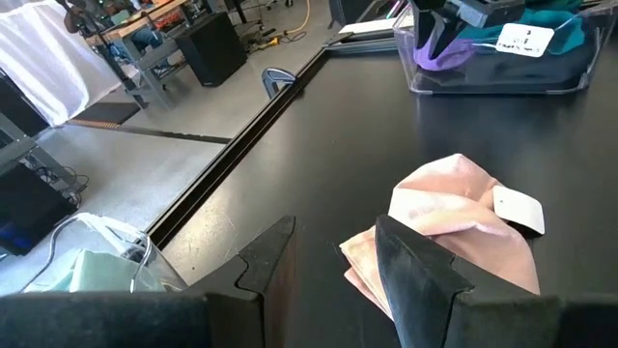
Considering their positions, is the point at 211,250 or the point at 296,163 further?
the point at 296,163

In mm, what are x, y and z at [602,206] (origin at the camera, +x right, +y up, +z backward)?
(269, -27, -286)

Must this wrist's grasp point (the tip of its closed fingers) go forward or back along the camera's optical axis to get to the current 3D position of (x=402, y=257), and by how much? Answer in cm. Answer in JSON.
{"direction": "back", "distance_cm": 2.8}

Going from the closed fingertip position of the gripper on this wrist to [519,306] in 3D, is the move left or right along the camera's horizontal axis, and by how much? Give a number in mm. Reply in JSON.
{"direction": "right", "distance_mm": 19}

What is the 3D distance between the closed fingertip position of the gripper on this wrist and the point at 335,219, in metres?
0.27

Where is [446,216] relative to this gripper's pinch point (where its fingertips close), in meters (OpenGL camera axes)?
(0.107, -0.015, -0.160)

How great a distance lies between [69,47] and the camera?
12.363 feet

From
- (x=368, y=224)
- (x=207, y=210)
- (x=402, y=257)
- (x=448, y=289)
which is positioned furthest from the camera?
(x=207, y=210)

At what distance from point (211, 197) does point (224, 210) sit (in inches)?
1.81

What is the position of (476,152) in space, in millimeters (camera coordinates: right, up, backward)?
(204, 30, -385)

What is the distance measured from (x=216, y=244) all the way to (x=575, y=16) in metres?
0.51

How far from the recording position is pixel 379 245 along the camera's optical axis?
100 millimetres

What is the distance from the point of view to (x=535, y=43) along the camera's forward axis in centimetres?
34.3

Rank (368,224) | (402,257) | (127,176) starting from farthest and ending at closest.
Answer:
(127,176), (368,224), (402,257)

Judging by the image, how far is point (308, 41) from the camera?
407.2 cm

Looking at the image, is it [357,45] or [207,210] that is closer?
[207,210]

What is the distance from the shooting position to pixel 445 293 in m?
0.06

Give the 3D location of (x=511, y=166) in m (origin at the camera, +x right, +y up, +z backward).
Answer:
(0.227, 0.012, -0.352)

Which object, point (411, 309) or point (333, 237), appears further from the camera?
point (333, 237)

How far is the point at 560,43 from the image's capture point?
37.4cm

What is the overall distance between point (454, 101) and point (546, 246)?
0.27m

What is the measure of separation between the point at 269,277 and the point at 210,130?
3112mm

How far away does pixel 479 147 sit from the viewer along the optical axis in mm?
389

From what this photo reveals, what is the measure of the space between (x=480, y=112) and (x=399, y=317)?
43.1 centimetres

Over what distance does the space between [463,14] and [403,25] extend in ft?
0.48

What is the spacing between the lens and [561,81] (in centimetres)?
40.3

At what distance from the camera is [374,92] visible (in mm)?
572
